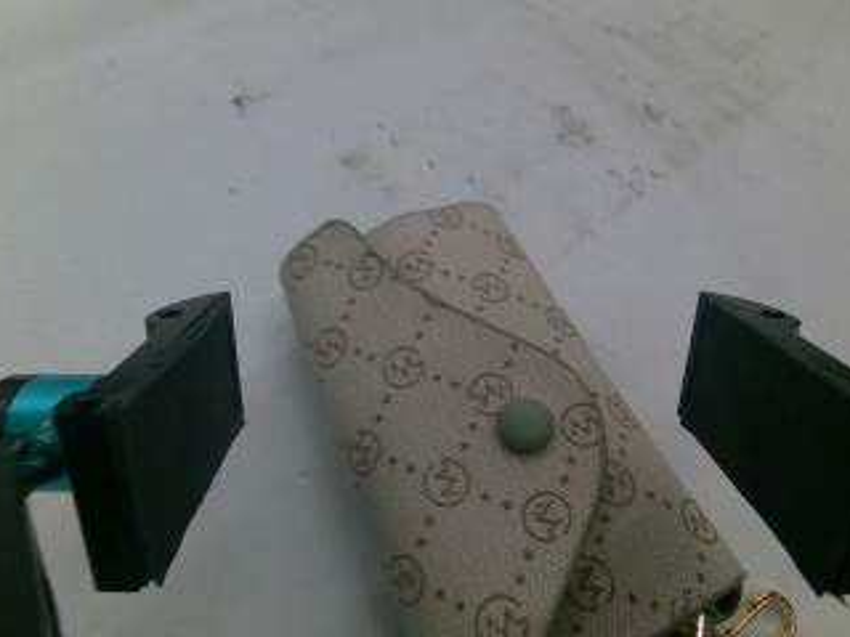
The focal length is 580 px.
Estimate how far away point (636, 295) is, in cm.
16.1
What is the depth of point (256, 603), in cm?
11.9
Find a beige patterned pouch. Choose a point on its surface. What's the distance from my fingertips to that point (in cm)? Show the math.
Where the fingertips would meet: pixel (458, 356), depth ≈ 11.4 cm
Beige patterned pouch: pixel (548, 540), depth ≈ 9.2 cm
Ahead = object depth − fingertip depth = 9.2 − 11.4 = -2.2 cm
Right of the fingertips ≈ 1.3 cm
Down from the fingertips ≈ 2.8 cm
Distance = √(ahead² + right² + down²) = √((-2.2)² + 1.3² + 2.8²) = 3.8 cm
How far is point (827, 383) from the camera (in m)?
0.072
